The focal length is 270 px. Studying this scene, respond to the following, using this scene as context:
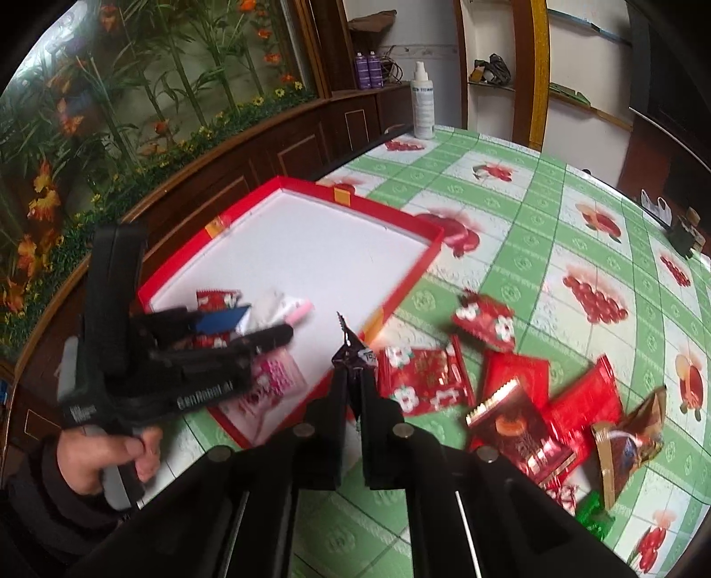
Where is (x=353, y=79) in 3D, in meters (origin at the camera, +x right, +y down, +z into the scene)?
(0.013, -1.205, 1.078)

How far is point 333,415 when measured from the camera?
3.52 inches

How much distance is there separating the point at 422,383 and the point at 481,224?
0.717ft

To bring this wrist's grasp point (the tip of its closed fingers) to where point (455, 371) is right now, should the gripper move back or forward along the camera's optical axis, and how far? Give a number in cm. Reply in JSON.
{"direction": "forward", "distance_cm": 4.9}

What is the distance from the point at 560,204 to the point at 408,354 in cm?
35.1

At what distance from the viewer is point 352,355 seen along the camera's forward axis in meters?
0.146

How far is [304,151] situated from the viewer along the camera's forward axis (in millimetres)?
1106

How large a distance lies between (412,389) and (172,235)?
3.209 ft

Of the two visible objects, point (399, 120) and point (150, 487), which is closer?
point (150, 487)

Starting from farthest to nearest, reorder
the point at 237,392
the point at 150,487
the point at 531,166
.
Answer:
the point at 531,166
the point at 150,487
the point at 237,392

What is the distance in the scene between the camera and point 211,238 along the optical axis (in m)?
0.327

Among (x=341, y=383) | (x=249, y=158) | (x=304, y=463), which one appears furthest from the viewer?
(x=249, y=158)

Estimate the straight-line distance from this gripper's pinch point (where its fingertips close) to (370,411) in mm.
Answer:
37

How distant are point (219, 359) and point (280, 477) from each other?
10.5 centimetres

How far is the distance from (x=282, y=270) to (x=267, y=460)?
24.0 centimetres

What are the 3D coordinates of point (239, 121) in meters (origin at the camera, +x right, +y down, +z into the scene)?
(-0.442, -0.735, 0.837)

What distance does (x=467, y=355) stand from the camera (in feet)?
0.674

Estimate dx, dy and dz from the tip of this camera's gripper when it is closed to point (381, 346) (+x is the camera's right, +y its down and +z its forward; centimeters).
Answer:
(2.4, -0.3, 9.6)

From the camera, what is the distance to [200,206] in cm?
85.1

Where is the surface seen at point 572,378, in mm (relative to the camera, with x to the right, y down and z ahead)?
(188, 61, 170)

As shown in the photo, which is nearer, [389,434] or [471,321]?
[389,434]

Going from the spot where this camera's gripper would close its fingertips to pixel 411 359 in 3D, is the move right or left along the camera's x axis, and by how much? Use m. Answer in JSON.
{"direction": "right", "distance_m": 0.044}

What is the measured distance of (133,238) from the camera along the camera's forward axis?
0.298 ft

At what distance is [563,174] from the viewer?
35.7cm

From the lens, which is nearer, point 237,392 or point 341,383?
point 341,383

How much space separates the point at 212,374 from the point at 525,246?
0.325 meters

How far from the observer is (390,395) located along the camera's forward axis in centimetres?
19.1
